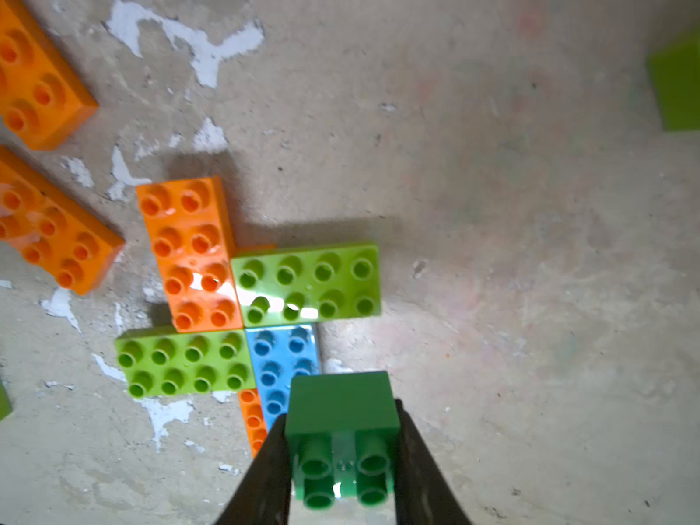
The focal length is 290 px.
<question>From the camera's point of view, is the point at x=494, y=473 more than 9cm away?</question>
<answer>yes</answer>
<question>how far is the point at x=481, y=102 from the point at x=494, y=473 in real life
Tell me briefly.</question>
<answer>Roughly 20.3cm in a straight line.</answer>
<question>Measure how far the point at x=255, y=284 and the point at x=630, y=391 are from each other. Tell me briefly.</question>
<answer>Best guess: 21.4cm.</answer>
